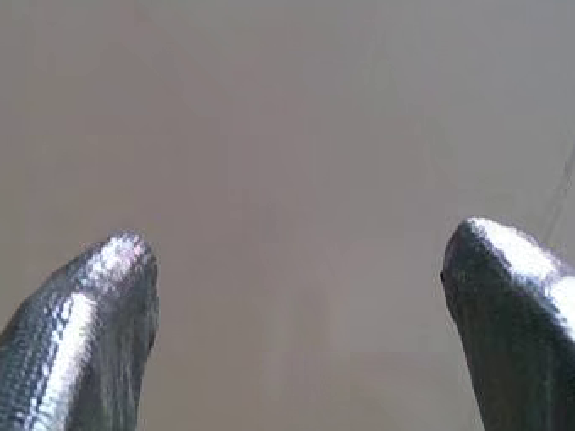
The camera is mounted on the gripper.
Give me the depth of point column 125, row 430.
8.0 cm

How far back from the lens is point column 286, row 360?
28.5 cm

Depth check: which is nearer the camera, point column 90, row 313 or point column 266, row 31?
point column 90, row 313

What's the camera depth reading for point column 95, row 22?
24.8 cm

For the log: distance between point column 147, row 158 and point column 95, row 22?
5.4 cm

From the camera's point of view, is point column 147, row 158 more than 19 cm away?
yes

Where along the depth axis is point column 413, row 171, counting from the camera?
25.3 cm

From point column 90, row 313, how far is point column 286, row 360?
22.0 cm

